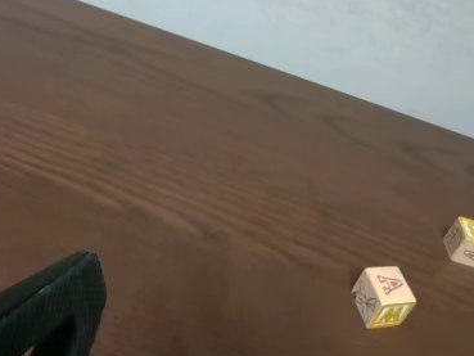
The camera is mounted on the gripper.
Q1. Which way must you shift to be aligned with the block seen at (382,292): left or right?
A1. Right.

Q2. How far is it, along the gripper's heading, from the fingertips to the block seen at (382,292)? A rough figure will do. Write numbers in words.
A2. Fourteen centimetres.

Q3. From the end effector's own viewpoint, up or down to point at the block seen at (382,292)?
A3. Down.

